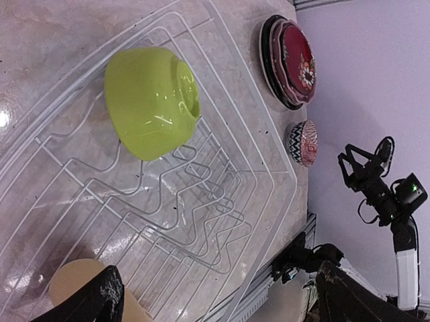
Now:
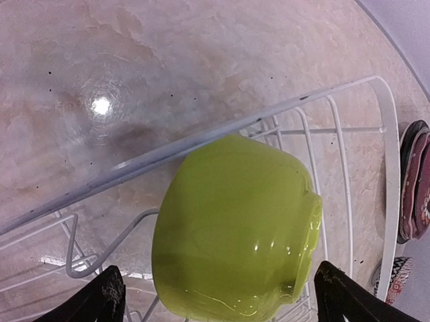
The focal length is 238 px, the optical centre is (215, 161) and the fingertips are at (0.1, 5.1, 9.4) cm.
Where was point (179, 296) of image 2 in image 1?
[129, 123]
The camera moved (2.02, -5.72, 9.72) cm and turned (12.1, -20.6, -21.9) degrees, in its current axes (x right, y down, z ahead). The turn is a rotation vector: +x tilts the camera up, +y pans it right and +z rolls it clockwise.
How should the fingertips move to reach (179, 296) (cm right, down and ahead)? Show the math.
Same point in image 1: (129, 123)
Lens distortion: too large to triangulate
Estimated depth ~ 8.8 cm
Right of the camera ~ -1.6 cm
Down from the camera ~ 5.7 cm
Offset = (right, down, depth) - fingertips = (-1.6, 5.7, 8.8) - (0.1, 5.1, 9.4) = (-1.7, 0.6, -0.6) cm
Between the fingers? yes
